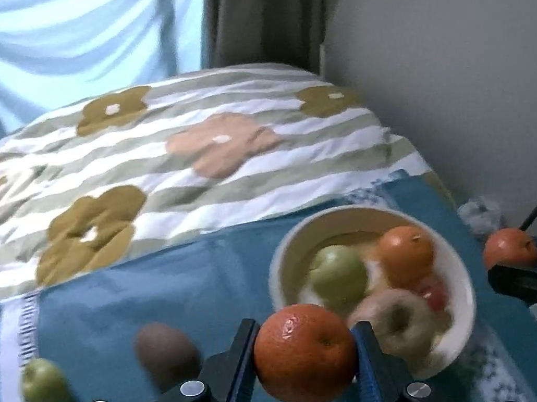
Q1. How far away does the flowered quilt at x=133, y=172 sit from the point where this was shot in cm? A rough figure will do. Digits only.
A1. 67

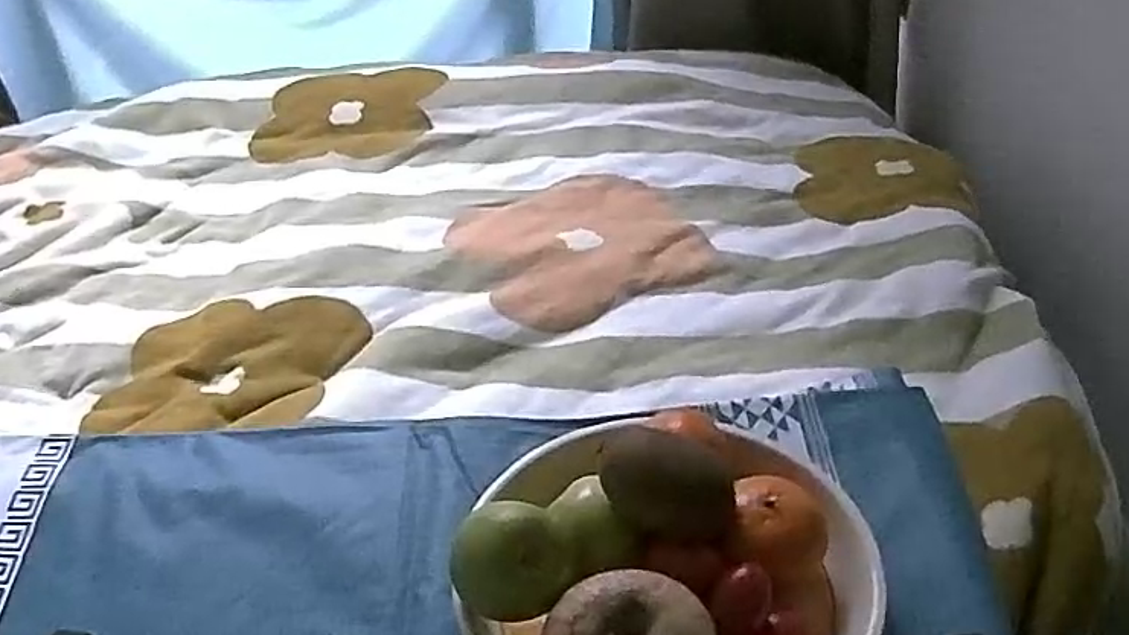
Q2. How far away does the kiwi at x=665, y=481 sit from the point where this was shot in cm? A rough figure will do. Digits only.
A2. 40

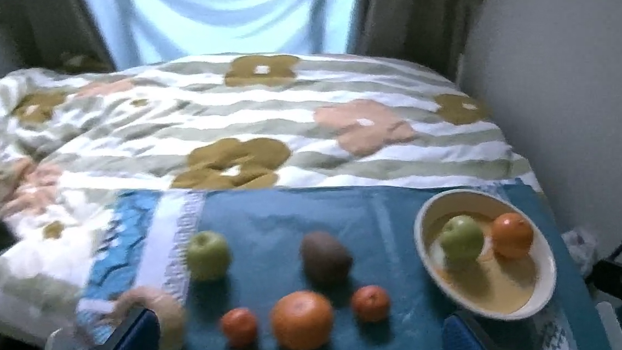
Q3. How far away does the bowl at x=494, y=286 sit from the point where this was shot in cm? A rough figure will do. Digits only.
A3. 35

